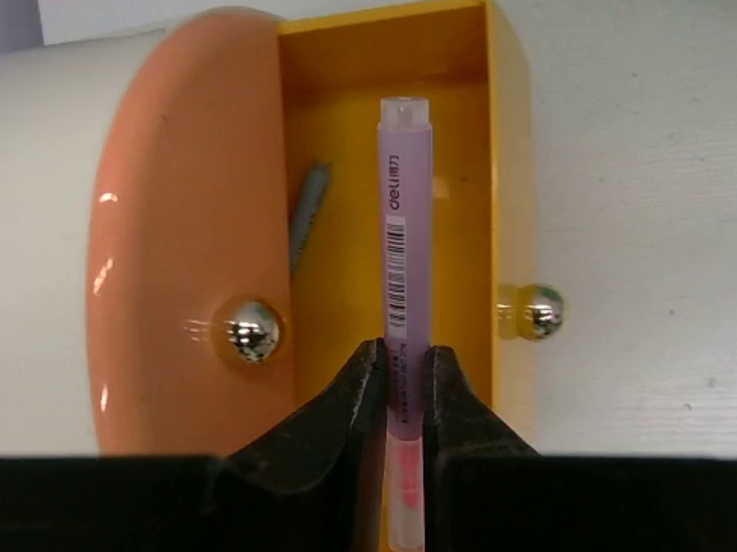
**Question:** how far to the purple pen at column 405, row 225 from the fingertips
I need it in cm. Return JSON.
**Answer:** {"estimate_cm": 3.8}

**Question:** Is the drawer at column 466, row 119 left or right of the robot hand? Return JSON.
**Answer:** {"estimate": "right"}

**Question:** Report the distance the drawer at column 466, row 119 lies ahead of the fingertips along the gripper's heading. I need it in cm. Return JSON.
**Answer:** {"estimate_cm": 14.6}

